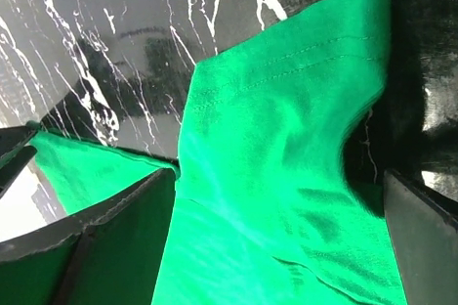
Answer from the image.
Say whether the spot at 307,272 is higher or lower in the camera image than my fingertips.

lower

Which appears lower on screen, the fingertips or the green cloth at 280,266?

the green cloth at 280,266

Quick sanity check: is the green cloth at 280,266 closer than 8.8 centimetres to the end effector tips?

no

